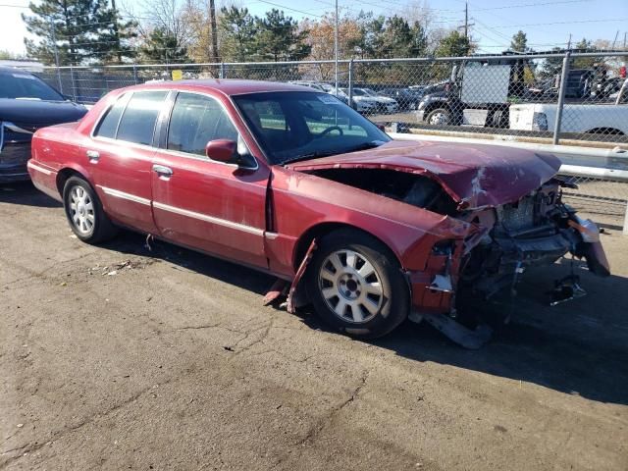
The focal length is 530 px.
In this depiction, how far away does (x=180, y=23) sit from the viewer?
145 feet

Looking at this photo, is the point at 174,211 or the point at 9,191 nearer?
the point at 174,211

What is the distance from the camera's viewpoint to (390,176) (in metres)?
3.81

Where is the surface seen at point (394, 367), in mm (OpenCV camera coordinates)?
(518, 845, 3410)

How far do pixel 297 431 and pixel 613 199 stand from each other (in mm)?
6494

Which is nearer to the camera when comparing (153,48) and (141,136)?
(141,136)

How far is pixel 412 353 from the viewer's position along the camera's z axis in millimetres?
3578

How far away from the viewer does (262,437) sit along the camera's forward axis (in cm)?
277

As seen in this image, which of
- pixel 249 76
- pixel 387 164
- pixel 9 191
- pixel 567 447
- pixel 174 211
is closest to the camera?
pixel 567 447

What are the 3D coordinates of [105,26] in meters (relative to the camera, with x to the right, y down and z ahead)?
(-14.44, -14.44, 36.88)

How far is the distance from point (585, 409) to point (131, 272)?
391cm

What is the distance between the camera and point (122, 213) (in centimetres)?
522

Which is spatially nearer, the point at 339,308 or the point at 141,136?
the point at 339,308

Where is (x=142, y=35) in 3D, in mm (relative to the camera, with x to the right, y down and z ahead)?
(-12136, -14152, 37750)

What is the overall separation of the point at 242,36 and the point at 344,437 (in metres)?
39.0

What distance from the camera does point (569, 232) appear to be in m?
4.20

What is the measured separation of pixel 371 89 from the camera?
581 inches

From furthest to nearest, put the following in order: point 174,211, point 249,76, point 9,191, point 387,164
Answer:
point 249,76
point 9,191
point 174,211
point 387,164

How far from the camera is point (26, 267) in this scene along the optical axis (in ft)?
17.0

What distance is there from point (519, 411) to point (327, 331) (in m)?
1.44

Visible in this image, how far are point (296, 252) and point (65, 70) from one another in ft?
51.7

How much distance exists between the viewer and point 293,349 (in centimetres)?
364

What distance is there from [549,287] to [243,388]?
114 inches
